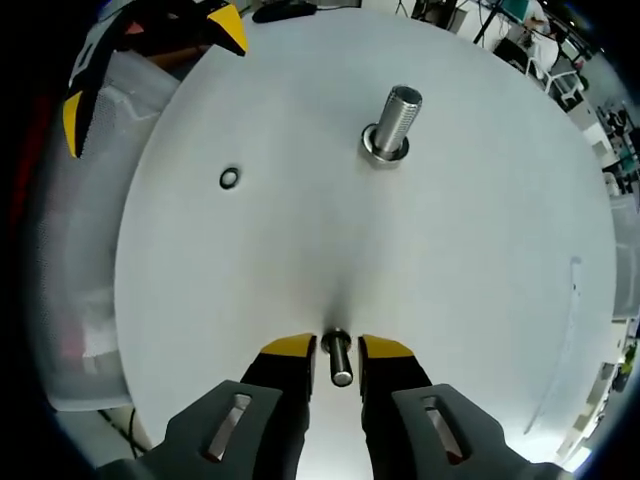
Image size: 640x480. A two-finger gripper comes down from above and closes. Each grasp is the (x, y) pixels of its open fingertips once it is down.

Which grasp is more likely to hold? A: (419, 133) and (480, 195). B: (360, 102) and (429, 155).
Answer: B

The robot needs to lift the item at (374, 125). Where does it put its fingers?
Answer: [[359, 109], [425, 148]]

